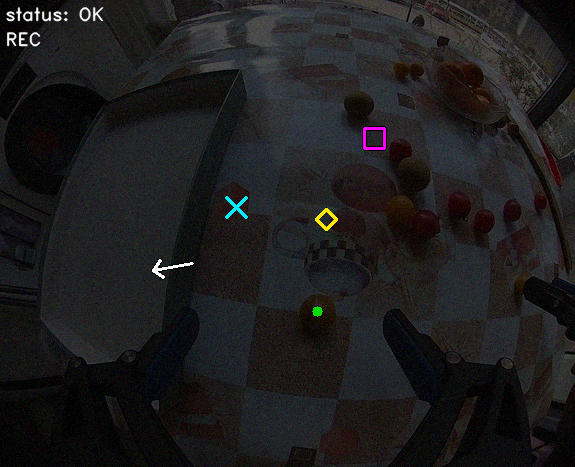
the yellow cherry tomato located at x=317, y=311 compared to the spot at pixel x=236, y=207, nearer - the yellow cherry tomato located at x=317, y=311
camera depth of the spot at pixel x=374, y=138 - 17.0 cm
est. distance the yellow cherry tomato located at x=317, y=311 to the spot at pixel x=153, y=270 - 12.7 cm
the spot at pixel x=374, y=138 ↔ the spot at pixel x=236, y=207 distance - 13.3 cm
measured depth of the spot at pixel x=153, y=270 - 15.0 cm
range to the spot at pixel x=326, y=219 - 15.6 cm
